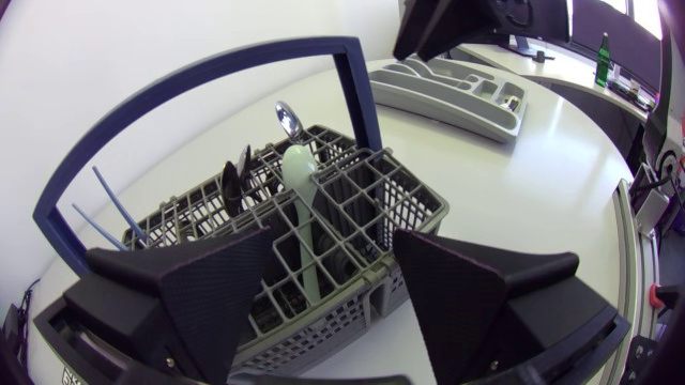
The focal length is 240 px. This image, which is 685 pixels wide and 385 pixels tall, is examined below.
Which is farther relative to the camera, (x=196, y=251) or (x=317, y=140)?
(x=317, y=140)

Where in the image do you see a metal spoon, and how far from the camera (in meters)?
(286, 118), 0.200 meters

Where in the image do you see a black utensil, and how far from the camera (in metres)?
[230,181], 0.161 metres

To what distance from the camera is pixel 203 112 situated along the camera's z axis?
1.893ft

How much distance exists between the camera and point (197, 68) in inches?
2.88

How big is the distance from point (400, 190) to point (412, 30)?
156 millimetres

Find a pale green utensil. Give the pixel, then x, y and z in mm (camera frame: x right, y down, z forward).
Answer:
(303, 203), at (-18, 18, 149)

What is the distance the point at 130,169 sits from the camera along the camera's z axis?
1.494 feet

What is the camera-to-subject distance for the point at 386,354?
0.161m

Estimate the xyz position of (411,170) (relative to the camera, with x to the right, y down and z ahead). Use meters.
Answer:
(0.113, -0.006, 0.334)

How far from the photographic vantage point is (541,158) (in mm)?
298

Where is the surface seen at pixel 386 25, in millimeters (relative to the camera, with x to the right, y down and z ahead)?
(269, -739, 1015)

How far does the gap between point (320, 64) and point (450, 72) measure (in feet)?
1.511

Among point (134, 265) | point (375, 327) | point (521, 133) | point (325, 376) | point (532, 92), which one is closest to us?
point (134, 265)

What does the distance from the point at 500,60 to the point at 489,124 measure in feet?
2.384

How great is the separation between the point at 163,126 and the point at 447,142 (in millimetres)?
639

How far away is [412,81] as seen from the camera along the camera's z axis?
19.10 inches

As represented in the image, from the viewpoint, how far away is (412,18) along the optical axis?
189mm

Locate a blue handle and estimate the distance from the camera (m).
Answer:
[213, 71], 0.077 m

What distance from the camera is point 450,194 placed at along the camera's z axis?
287mm
